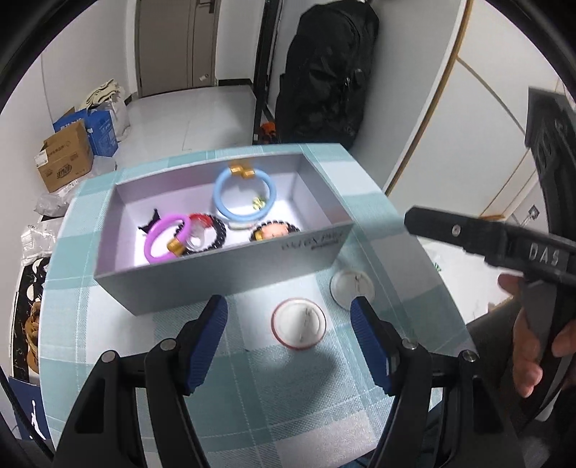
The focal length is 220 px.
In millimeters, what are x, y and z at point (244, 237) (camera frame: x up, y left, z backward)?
(8, 41, -206)

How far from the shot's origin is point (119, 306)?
0.473ft

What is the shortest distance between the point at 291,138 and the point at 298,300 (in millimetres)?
459

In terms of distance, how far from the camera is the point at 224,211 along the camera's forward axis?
19.5 cm

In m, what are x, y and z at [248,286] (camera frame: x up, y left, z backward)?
(-0.032, 0.030, -0.169)

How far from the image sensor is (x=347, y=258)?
209mm

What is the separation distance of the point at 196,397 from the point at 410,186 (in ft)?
1.872

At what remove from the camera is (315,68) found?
34.1cm

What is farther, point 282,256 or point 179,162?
point 179,162

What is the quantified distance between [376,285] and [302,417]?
0.132m

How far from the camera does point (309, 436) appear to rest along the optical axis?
111 mm

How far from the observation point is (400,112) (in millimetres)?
347

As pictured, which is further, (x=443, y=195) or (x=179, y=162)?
(x=443, y=195)

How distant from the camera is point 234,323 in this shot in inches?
6.20

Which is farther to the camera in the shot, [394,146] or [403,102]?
[394,146]

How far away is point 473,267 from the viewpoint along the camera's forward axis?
28.49 inches

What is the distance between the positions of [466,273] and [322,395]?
912 millimetres
